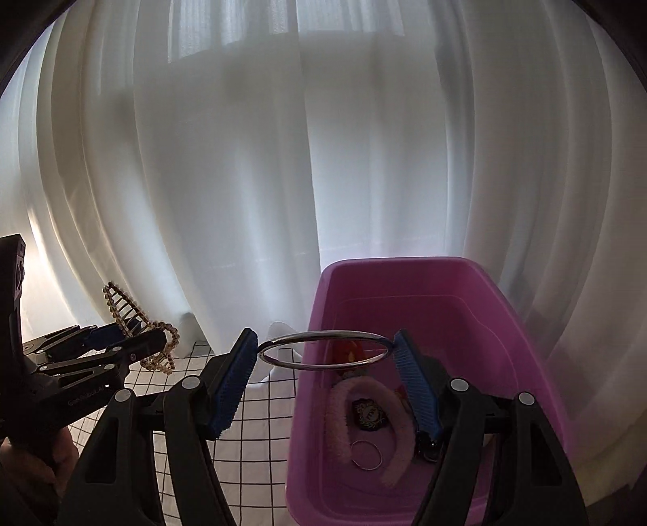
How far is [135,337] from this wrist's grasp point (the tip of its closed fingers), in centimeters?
14.2

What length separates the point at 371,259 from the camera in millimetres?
377

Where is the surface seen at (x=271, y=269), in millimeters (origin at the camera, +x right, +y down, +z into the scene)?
(-90, -10, 416)

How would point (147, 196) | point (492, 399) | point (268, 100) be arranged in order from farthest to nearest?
1. point (147, 196)
2. point (268, 100)
3. point (492, 399)

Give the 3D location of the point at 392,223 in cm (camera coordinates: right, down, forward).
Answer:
(10.5, -8.0, 36.8)

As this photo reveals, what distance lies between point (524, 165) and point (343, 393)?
0.387 m

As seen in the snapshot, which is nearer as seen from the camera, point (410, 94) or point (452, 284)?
point (410, 94)

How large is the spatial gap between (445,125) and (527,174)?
0.142 meters

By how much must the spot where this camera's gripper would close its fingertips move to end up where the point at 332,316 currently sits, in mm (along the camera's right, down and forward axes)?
(9, 21, 219)

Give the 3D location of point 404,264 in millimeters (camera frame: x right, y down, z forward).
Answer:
(118, -16, 356)

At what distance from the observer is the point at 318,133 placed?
0.308 m

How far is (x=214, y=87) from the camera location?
0.741ft

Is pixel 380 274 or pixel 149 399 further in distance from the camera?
pixel 380 274

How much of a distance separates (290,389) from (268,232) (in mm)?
268

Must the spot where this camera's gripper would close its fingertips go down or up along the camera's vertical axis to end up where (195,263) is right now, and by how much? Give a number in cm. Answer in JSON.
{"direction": "up", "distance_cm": 5.2}

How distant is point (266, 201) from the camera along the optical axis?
34.1 centimetres

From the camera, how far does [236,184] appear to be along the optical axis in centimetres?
31.4

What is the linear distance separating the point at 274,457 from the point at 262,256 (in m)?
0.321

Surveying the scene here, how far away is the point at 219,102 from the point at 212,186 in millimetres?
114

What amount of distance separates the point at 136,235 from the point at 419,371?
18.13 inches

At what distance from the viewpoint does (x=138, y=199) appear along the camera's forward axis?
321 mm

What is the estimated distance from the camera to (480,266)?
0.332 m

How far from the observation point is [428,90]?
244 millimetres

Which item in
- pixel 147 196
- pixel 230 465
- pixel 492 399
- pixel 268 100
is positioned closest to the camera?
pixel 492 399

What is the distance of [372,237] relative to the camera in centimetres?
39.4

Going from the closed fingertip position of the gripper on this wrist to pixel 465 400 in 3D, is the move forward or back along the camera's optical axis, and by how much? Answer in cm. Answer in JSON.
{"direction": "back", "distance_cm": 6.7}

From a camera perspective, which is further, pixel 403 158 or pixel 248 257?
pixel 248 257
